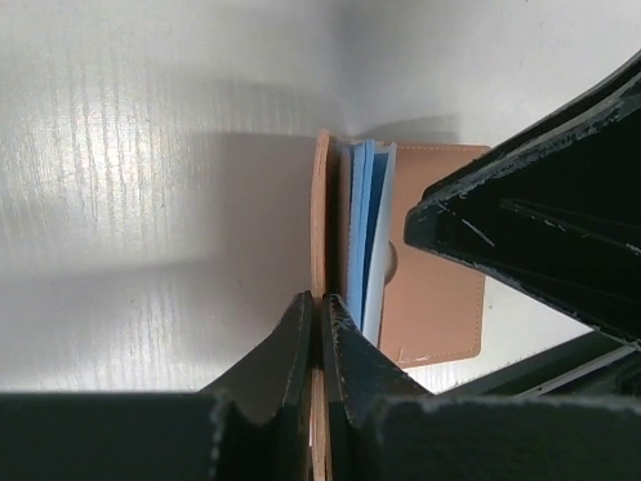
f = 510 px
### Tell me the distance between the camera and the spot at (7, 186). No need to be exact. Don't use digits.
Six inches

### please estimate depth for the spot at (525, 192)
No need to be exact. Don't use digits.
Five inches

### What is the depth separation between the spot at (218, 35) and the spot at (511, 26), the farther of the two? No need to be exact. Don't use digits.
Three inches

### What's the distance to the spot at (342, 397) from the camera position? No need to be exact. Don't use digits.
Three inches

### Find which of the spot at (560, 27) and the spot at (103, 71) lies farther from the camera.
The spot at (560, 27)

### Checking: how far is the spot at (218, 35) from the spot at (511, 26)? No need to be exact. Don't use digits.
Six inches

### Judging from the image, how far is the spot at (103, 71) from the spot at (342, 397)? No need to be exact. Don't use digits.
Five inches

